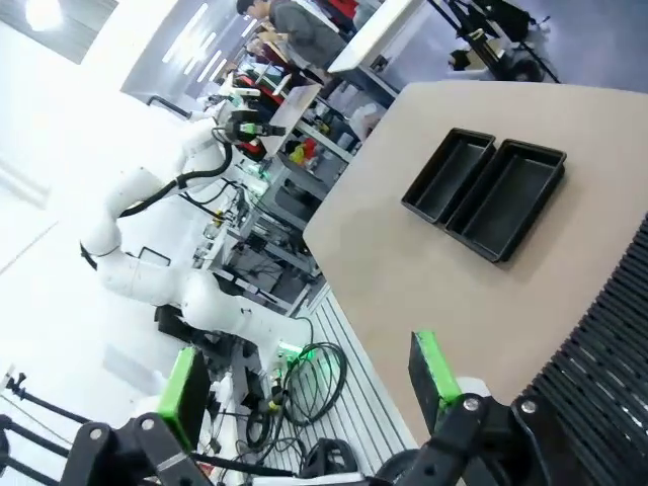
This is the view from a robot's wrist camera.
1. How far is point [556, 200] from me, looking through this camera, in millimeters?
roughly 434 mm
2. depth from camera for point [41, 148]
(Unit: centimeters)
roughly 313.5 cm
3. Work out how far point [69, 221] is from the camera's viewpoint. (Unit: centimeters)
roughly 355.5 cm
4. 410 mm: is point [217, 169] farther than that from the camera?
yes
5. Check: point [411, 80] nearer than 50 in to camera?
no
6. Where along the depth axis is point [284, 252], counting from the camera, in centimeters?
roughly 266.2 cm
